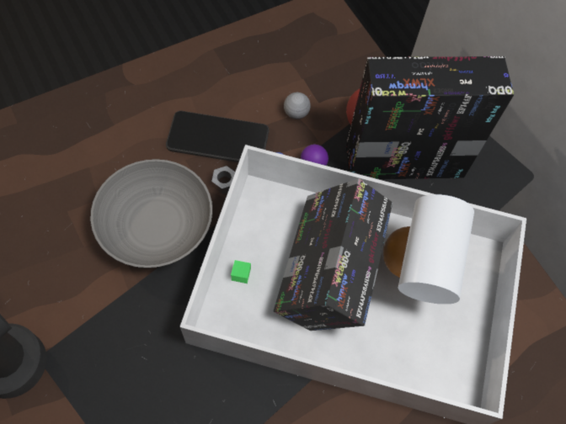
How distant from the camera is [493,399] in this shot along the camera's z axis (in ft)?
2.481

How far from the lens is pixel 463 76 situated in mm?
771

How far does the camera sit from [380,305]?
852mm

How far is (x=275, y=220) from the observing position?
0.900m

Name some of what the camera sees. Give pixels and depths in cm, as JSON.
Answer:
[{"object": "nut", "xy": [221, 174], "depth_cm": 92.3}, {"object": "box", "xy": [425, 115], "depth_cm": 79.4}, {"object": "mug", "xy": [436, 250], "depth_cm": 73.8}, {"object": "ball", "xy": [296, 105], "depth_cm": 94.8}]

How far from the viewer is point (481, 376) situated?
2.678 feet

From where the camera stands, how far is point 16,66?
1.737 meters

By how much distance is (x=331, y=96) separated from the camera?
3.287ft

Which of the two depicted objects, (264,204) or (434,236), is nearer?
(434,236)

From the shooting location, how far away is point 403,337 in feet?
2.737

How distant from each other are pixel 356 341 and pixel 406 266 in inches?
5.43

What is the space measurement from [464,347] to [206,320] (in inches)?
13.13

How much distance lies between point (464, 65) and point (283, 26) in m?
0.377

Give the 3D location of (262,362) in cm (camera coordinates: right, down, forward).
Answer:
(-2.5, 18.6, 80.0)

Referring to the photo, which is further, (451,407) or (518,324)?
(518,324)

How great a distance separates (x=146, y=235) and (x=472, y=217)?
427 mm

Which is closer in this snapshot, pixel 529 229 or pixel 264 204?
pixel 264 204

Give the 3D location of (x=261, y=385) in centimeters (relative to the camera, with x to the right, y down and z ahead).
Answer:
(-2.7, 21.6, 80.3)
